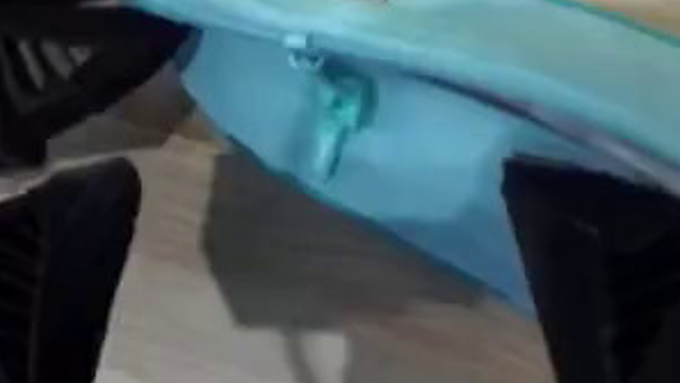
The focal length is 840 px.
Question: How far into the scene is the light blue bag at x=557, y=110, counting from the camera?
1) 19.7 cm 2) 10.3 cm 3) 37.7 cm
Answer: 1

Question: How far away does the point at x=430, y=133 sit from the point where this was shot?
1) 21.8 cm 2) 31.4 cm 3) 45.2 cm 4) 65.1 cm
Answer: 1

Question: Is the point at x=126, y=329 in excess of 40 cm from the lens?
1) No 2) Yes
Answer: 1

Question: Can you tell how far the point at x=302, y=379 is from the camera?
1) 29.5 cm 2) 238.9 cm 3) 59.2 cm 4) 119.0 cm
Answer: 1

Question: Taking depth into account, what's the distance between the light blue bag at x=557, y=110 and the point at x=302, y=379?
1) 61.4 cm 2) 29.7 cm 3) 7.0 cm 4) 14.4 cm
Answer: 4

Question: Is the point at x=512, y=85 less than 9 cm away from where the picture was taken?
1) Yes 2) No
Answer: 2

